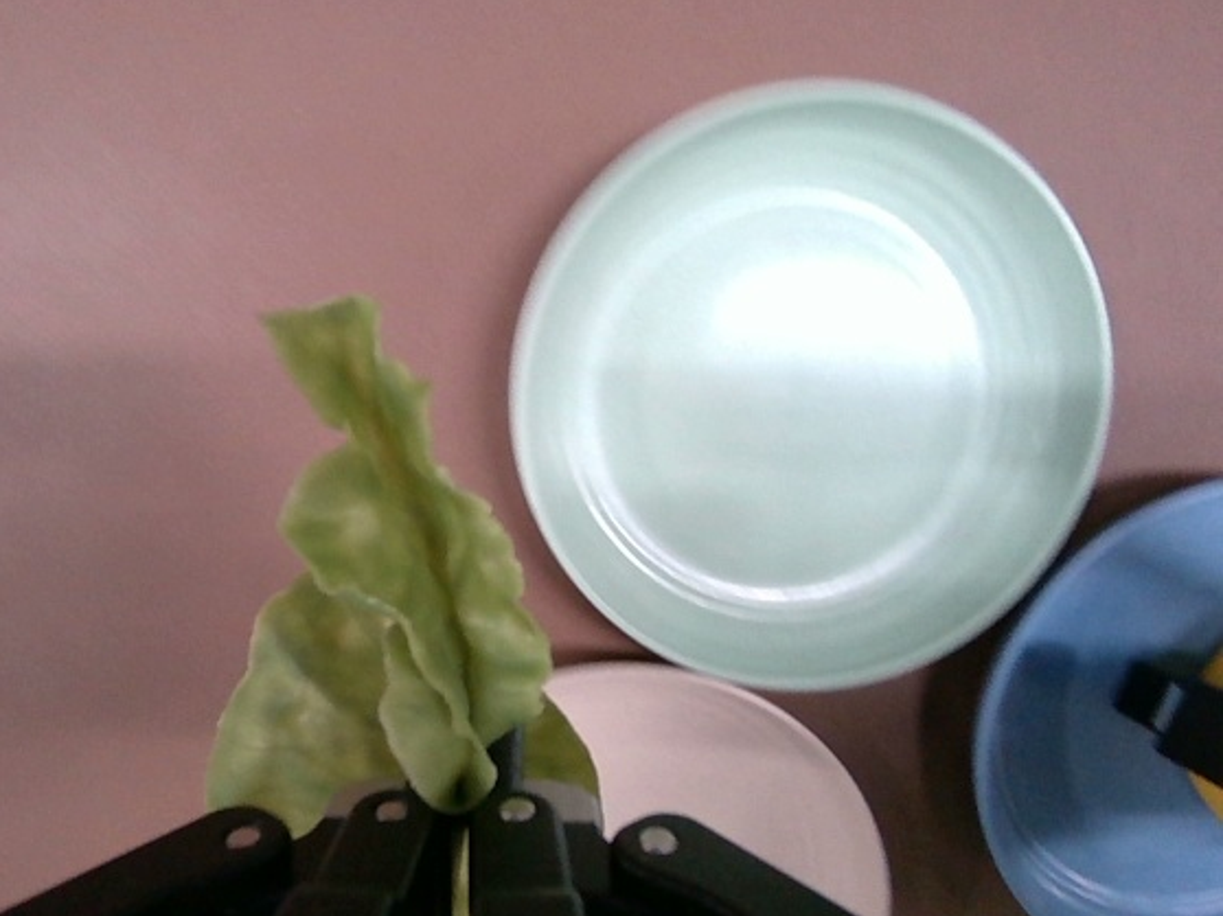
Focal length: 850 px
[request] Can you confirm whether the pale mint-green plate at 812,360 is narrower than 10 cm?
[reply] Nope
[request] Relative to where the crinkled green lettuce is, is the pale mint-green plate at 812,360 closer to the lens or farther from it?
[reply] farther
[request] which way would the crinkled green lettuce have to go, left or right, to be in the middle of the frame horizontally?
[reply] right
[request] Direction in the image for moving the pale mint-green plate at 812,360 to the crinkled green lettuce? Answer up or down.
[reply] down
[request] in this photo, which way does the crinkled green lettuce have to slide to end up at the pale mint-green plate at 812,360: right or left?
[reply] right
